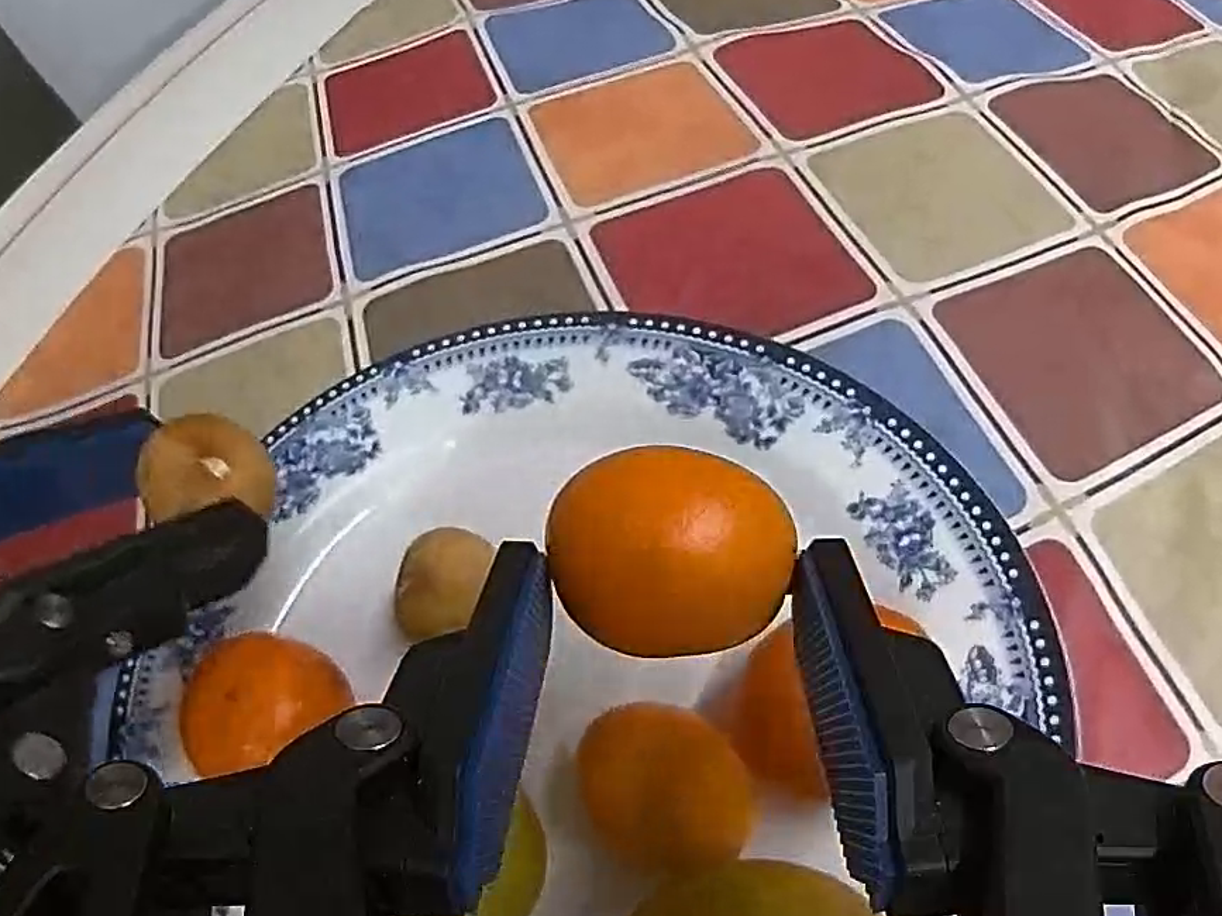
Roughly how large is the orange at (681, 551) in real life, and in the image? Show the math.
Real span: about 3.3 cm
Opposite edges: (547, 551), (795, 551)
Span in the image = 795 - 547 = 248 px
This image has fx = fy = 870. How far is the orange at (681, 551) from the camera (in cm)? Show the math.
Distance from the camera = focal length * real span / span in the image = 870 * 3.3 / 248 = 11.6 cm
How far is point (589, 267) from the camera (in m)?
0.263
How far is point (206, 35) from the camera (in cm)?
40.8
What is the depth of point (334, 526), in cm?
20.5
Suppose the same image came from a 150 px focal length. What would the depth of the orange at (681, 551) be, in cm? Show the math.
Distance from the camera = focal length * real span / span in the image = 150 * 3.3 / 248 = 2.0 cm
